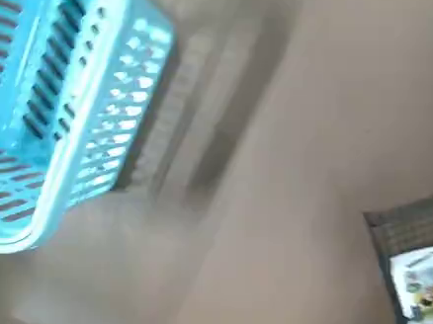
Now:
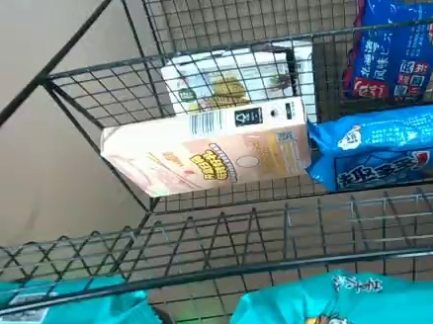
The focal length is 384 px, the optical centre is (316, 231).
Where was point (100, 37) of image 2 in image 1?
[330, 252]
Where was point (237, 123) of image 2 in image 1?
out of view
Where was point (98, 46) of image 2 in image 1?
[328, 259]
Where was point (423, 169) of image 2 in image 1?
out of view
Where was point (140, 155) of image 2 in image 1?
out of view
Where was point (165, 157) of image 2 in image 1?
out of view
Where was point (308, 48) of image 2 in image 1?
out of view
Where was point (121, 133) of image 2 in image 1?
out of view
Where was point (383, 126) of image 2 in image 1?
out of view
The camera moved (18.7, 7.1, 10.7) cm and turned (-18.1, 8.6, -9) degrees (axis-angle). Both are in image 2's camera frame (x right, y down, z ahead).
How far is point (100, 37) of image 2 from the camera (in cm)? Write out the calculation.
In image 1: (330, 252)
Lens distortion: small
With the camera's turn undone = (330, 252) rotated by (18.1, -8.6, 9) degrees = (278, 126)
Shift in x = 278 - 100 = 178 px
Pixels from centre = 278 - 316 = -38 px
Depth = (focal length × move right - pixels from centre × move ahead) / shift = (384 × 18.7 - (-38) × 10.7) / 178 = (7180.8 - (-406.6)) / 178 = 7587.4 / 178 = 42.6 cm
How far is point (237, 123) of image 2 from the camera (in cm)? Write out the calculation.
In image 1: out of view, so can't triangulate
Depth ≈ 27.8 cm
